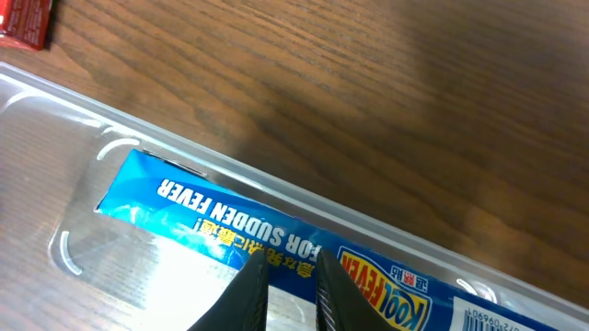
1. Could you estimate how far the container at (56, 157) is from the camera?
I'd say 20.9 centimetres.
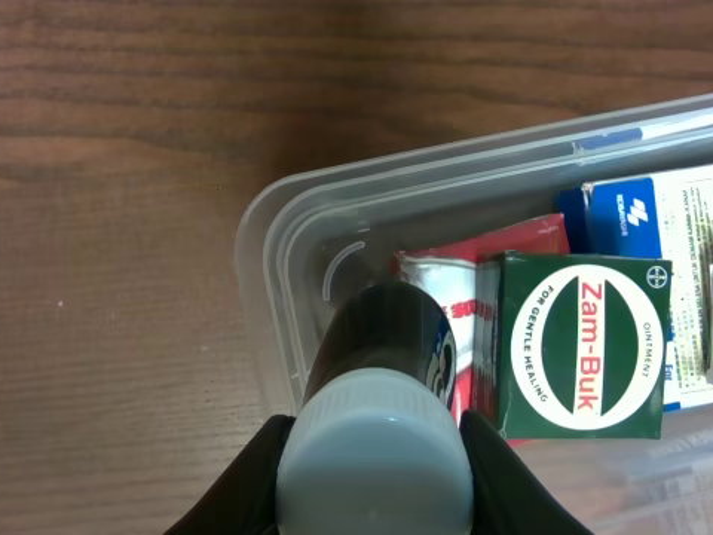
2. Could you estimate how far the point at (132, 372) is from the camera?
I'd say 21.5 centimetres.
